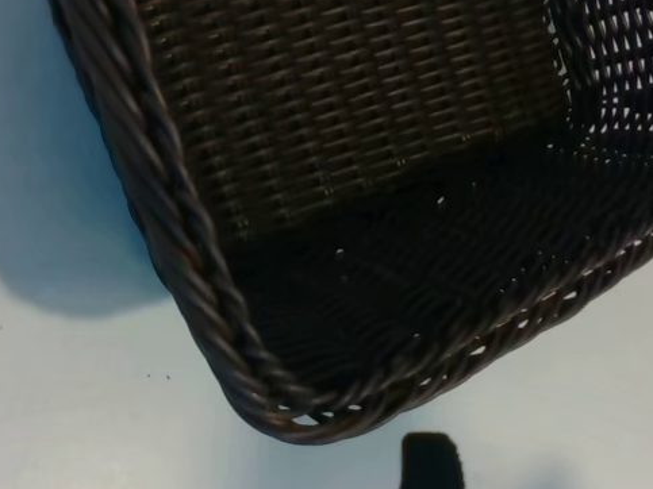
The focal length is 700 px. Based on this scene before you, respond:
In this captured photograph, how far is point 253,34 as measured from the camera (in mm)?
206

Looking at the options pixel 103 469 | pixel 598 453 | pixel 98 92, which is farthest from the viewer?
pixel 598 453

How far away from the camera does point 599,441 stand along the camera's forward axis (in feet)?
1.054

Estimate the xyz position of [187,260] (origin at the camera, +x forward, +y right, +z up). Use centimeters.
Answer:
(14.2, -2.8, -0.3)

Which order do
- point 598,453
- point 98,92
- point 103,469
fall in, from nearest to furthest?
point 98,92 < point 103,469 < point 598,453

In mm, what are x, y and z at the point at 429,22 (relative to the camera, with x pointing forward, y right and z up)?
(235, 34, 74)

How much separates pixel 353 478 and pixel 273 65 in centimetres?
14.5

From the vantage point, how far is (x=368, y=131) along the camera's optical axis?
226 millimetres

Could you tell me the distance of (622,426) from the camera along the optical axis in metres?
0.331

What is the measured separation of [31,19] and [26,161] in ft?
0.123

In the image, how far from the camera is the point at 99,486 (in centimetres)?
19.5

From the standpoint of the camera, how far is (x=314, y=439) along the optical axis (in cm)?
15.2

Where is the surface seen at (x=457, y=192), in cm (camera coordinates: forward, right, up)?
(23.4, 4.4, 1.7)

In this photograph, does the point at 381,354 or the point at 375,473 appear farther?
the point at 375,473

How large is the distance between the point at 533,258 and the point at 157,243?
104 mm

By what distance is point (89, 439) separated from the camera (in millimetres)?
193

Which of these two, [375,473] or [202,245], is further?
[375,473]

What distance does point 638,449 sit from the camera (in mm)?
340

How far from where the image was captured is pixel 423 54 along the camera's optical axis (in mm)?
234

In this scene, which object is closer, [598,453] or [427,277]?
[427,277]

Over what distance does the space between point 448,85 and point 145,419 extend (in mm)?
145

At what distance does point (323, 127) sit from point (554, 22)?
0.102 metres

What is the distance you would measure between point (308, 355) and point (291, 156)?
73 mm
